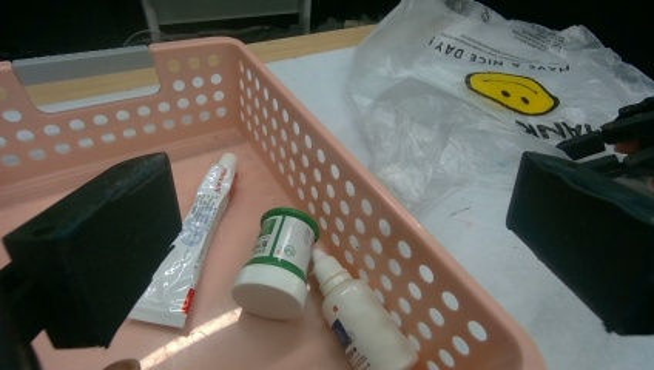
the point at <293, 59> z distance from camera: 42.7 cm.
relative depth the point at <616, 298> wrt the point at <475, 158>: -25.5 cm.
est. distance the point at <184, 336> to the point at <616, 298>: 19.2 cm.
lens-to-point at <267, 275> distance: 17.2 cm.
